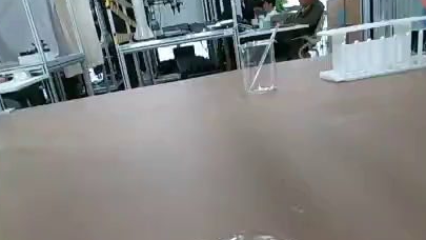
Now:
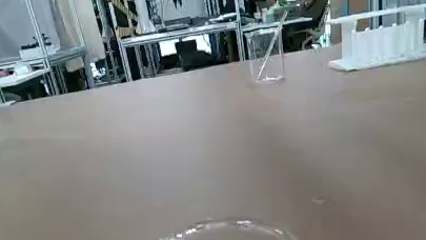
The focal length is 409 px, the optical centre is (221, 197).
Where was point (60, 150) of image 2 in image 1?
[59, 158]
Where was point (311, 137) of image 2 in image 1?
[298, 148]
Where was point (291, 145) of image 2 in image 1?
[279, 156]
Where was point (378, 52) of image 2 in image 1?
[367, 63]
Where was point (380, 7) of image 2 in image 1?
[371, 19]
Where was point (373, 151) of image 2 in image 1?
[355, 162]
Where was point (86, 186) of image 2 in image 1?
[84, 195]
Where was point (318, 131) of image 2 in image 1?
[304, 142]
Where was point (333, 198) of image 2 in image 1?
[314, 208]
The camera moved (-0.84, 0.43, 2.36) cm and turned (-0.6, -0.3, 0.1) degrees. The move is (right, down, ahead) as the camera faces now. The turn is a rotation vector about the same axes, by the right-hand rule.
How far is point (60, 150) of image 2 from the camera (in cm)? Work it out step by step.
Match in image 1: (59, 158)
Lens distortion: small
Corrected for the turn = (59, 158) rotated by (0.6, 0.3, -0.1) degrees = (61, 154)
Disparity in y = 154 − 150 = 4 px, too small to triangulate
Depth ≈ 59.8 cm
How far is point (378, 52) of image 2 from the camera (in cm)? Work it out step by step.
Match in image 1: (367, 63)
Lens distortion: small
Corrected for the turn = (367, 63) rotated by (0.6, 0.3, -0.1) degrees = (370, 58)
Disparity in x = 370 − 378 = -8 px, too small to triangulate
Depth ≈ 81.5 cm
